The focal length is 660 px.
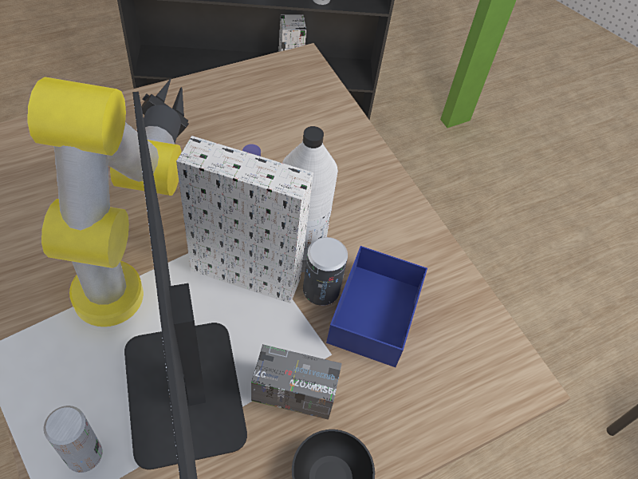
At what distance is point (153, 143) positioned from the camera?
110.6cm

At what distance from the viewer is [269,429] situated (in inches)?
40.32

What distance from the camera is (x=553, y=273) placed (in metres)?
2.210

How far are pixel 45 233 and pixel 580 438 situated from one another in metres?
1.589

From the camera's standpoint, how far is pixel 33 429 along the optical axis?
0.992 meters

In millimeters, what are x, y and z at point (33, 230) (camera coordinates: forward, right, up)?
(1195, -516, 17)

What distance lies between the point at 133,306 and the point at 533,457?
1276 mm

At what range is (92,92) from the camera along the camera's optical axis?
2.763ft

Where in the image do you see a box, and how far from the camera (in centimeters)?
(295,382), 99.1 centimeters

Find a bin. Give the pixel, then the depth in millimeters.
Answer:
(377, 306), 1163 millimeters

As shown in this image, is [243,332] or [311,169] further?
[243,332]

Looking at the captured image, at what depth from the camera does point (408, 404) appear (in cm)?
106.7

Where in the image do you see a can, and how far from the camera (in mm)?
(324, 271), 1061 mm

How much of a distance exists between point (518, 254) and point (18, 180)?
1.601 meters

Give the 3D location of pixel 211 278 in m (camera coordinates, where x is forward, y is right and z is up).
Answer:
(1.169, -0.190, -0.068)

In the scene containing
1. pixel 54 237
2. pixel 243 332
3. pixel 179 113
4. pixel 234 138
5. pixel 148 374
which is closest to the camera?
pixel 54 237

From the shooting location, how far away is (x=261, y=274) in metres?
1.106

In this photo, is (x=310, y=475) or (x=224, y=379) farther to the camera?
(x=224, y=379)

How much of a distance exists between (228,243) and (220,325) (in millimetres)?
145

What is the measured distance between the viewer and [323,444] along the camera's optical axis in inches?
39.37
